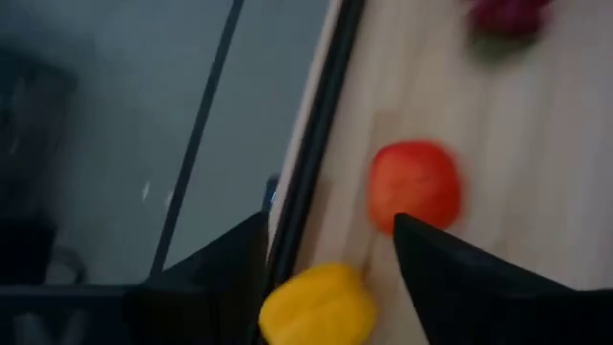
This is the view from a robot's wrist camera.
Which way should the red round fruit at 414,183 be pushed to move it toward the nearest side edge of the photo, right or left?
right
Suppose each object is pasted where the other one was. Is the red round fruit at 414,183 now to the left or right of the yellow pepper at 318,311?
left
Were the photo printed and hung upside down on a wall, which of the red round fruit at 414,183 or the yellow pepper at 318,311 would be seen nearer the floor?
the red round fruit
